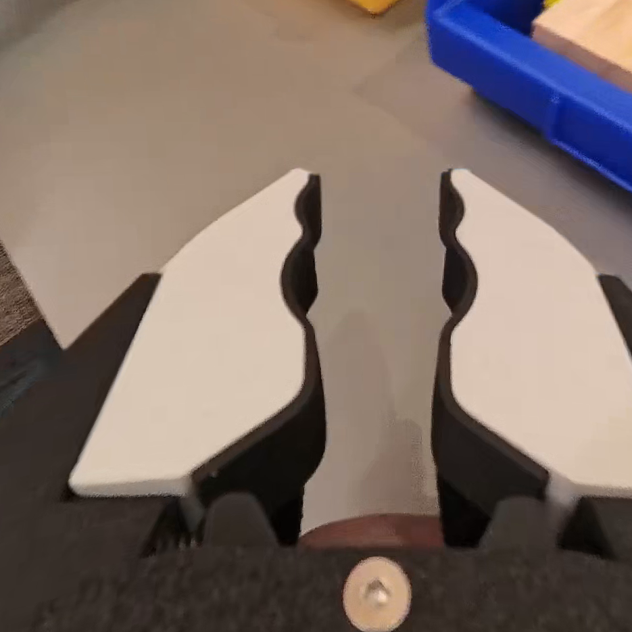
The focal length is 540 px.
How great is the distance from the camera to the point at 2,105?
29.1 centimetres

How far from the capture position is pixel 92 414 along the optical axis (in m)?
0.077

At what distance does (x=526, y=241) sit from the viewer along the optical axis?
96 mm

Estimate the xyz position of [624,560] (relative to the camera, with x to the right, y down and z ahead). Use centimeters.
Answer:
(3.2, 2.4, 5.7)

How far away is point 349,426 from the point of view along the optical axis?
19.5cm

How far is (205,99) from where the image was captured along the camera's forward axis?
0.266 m

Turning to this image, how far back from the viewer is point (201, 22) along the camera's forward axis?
0.288 m

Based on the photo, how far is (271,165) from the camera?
24.2 cm

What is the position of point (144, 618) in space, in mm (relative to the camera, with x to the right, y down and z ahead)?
(-14, 25, 56)

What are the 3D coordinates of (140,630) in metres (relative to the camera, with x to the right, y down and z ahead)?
(-0.014, 0.026, 0.055)

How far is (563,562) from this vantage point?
0.054m

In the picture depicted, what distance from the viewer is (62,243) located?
0.249 m
